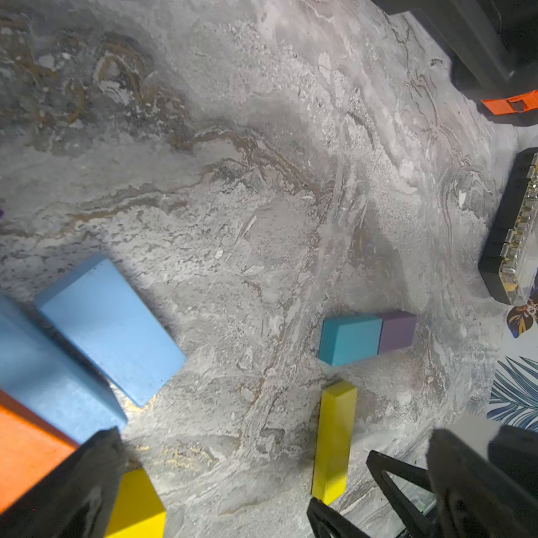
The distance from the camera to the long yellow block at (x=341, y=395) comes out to ten inches.
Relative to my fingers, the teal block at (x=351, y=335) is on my right.
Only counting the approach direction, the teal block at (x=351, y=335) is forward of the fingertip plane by five inches.
